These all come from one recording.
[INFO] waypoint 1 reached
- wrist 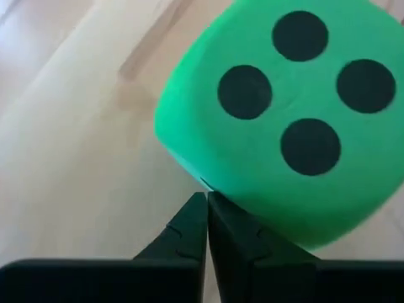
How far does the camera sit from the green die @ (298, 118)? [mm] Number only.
84
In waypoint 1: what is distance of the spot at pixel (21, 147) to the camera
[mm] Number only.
162
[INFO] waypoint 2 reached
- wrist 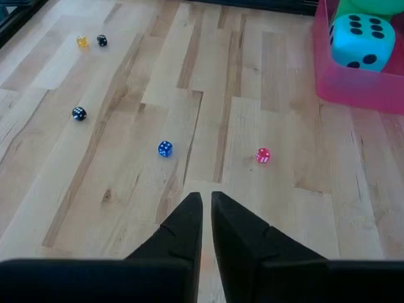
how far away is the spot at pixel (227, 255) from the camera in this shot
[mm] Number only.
82
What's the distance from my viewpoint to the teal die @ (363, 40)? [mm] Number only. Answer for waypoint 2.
393
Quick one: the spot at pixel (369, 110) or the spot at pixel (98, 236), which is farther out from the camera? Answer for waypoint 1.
spot at pixel (98, 236)
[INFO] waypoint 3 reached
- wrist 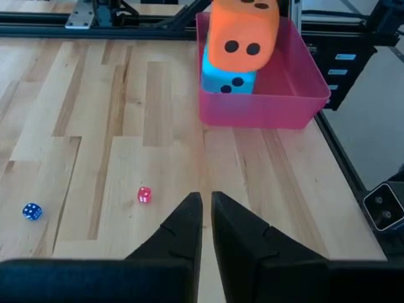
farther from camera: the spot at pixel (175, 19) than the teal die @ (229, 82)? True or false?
true
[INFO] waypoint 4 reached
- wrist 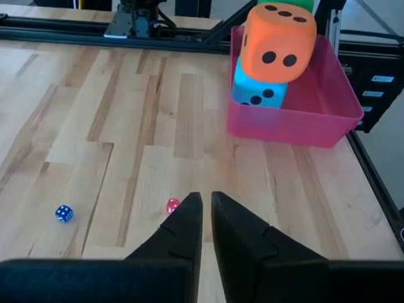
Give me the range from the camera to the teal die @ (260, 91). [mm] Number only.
401
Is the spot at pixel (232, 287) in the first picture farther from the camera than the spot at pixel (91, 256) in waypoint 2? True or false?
false
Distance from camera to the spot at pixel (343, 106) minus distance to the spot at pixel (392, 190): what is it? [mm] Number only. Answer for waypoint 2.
82
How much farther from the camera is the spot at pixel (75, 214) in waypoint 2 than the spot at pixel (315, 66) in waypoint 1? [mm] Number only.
204
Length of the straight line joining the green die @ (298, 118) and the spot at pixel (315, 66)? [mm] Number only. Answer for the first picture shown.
17
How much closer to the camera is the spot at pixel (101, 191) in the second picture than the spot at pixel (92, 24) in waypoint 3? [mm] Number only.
242
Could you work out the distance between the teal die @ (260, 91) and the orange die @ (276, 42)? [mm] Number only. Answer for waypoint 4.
77
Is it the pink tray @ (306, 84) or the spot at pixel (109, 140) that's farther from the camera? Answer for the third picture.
pink tray @ (306, 84)
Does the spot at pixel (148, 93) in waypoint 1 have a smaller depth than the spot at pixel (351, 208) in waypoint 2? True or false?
true
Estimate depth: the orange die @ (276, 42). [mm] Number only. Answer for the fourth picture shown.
340
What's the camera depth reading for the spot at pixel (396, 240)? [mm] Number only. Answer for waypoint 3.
313
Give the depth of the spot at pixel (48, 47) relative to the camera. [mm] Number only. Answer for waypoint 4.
552
